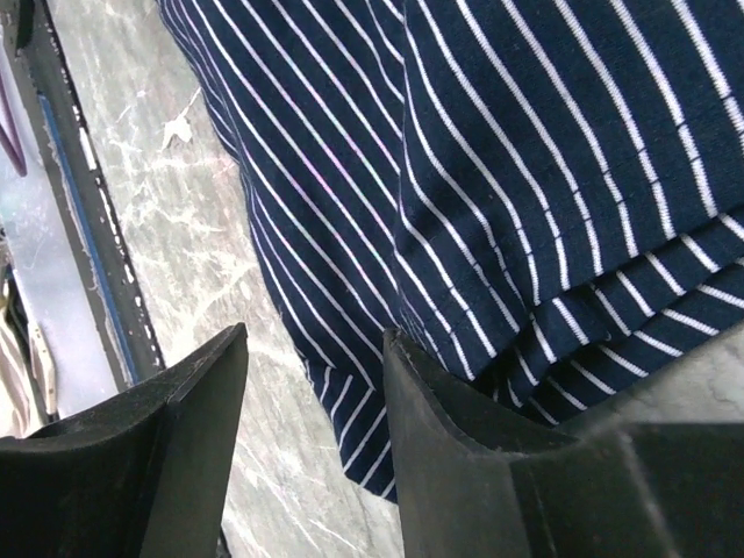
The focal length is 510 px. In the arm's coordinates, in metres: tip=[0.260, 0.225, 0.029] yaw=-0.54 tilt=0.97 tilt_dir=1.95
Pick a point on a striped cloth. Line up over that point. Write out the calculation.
Striped cloth: pixel (527, 163)
Spot straight below the gripper: (330, 333)
Error right in the picture ≈ 0.054 m
Error up in the picture ≈ 0.056 m
Picture right, in the arm's axes = (cos(yaw), sin(yaw)) = (cos(-0.54), sin(-0.54)) = (0.858, -0.514)
Picture up, in the arm's axes = (-sin(yaw), cos(yaw)) = (0.514, 0.858)
Move = error right × picture right + error up × picture up = 0.054 × (0.858, -0.514) + 0.056 × (0.514, 0.858) = (0.075, 0.020) m
Goal = tip + move = (0.260, 0.225) + (0.075, 0.020) = (0.335, 0.245) m
Length of the move = √(0.075² + 0.020²) = 0.078 m
Lined up before the move (within 0.02 m)? 0.078 ≥ 0.02, so no
